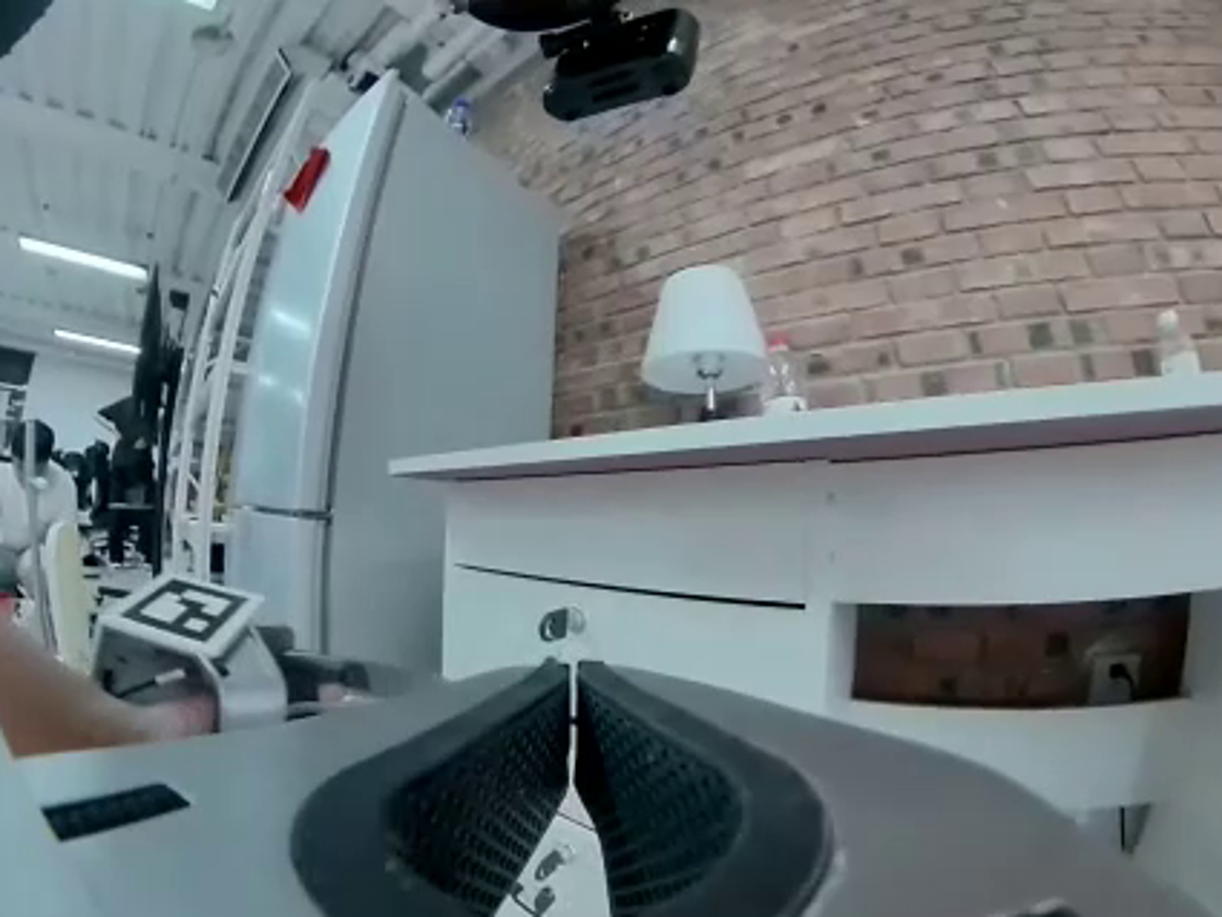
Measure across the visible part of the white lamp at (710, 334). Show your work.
Real size: about 21.1 cm
Edge pixels: (675, 393), (740, 284)
Size in pixels = sqrt((740 - 675)^2 + (393 - 284)^2) = 127 px
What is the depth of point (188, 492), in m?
1.395
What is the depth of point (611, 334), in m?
0.993
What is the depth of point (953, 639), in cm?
51.1
